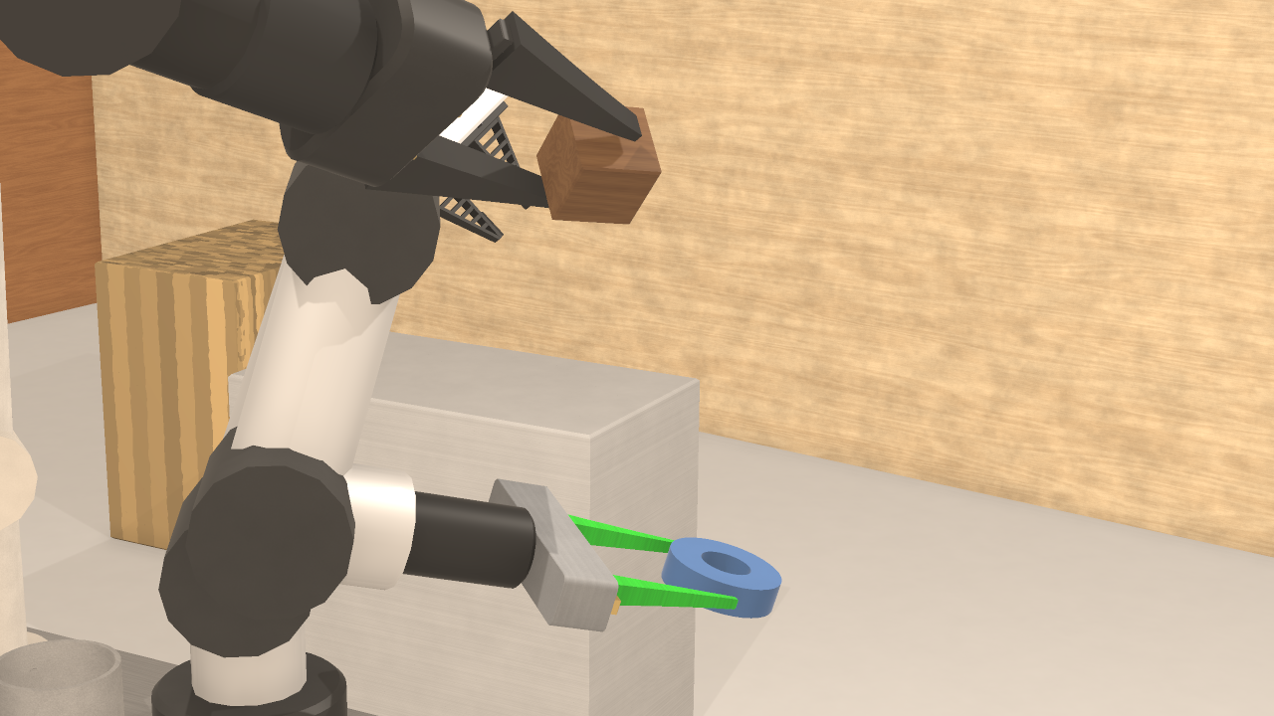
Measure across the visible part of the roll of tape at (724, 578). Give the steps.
Actual size ~ 7.0 cm
Endpoints: (666, 559), (777, 596)
Size in pixels = sqrt((777 - 666)**2 + (596 - 559)**2) = 117 px
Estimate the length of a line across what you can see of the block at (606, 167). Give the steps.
Actual size ~ 6.0 cm
Endpoints: (541, 176), (657, 161)
Size in pixels = sqrt((657 - 541)**2 + (176 - 161)**2) = 117 px
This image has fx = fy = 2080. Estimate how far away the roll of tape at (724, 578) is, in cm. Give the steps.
Depth = focal length * actual size / size in pixels = 2080 * 7.0 / 117 = 124.4 cm
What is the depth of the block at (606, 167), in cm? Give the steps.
Depth = focal length * actual size / size in pixels = 2080 * 6.0 / 117 = 106.7 cm
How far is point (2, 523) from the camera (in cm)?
125.1
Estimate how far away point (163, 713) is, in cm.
122.7
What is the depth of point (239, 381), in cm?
298.8
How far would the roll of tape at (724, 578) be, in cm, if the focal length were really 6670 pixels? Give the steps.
Depth = focal length * actual size / size in pixels = 6670 * 7.0 / 117 = 399.1 cm
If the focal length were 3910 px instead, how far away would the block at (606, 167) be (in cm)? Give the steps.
Depth = focal length * actual size / size in pixels = 3910 * 6.0 / 117 = 200.5 cm
